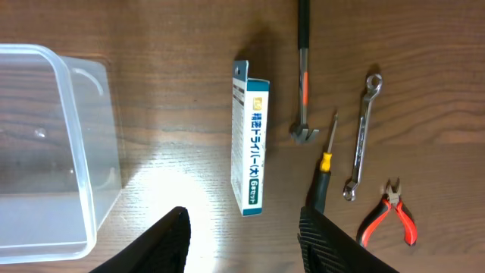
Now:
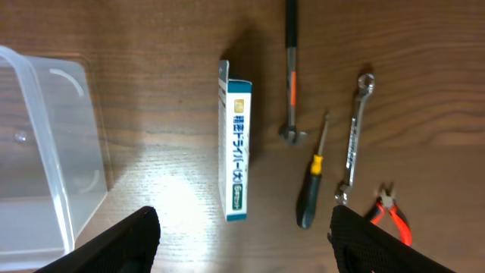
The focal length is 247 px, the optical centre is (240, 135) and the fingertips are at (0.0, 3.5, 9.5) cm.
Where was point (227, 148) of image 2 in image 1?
[244, 144]
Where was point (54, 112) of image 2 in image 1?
[81, 111]
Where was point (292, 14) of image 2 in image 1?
[304, 17]
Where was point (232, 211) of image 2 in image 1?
[248, 205]
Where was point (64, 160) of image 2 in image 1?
[88, 156]
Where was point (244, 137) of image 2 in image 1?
[261, 134]
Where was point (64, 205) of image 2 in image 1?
[89, 201]
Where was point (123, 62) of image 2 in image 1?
[141, 62]
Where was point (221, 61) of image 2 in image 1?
[238, 62]
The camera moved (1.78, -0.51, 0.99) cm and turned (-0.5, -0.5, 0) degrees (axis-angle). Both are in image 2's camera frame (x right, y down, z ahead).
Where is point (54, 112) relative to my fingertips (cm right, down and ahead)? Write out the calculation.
Match in image 1: (81, 111)
Lens distortion: small
With the camera's turn undone = (81, 111) rotated by (0.5, 0.5, 0) degrees = (84, 109)
Shift in x = 84 - 54 = 30 px
Pixels from centre = 84 - 240 = -156 px
Depth = (focal length * move right - pixels from centre * move ahead) / shift = (247 * 1.78 - (-156) * 0.99) / 30 = (439.66 - (-154.44)) / 30 = 594.1 / 30 = 19.8 cm
Right of the camera ≈ -15.1 cm
Down from the camera ≈ -1.9 cm
Offset = (right, down, depth) - fingertips = (-15.1, -1.9, 19.8) - (0.0, 3.5, 9.5) = (-15.1, -5.4, 10.3) cm
Between the fingers? no
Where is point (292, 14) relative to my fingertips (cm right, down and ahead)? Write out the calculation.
Match in image 1: (304, 17)
Lens distortion: small
With the camera's turn undone = (304, 17) rotated by (0.5, 0.5, 0) degrees = (307, 14)
Shift in x = 307 - 292 = 15 px
Pixels from centre = 307 - 240 = 67 px
Depth = (focal length * move right - pixels from centre * move ahead) / shift = (247 * 1.78 - 67 * 0.99) / 15 = (439.66 - 66.33) / 15 = 373.33 / 15 = 24.9 cm
Right of the camera ≈ 5.4 cm
Down from the camera ≈ -12.3 cm
Offset = (right, down, depth) - fingertips = (5.4, -12.3, 24.9) - (0.0, 3.5, 9.5) = (5.4, -15.8, 15.4) cm
Between the fingers? no
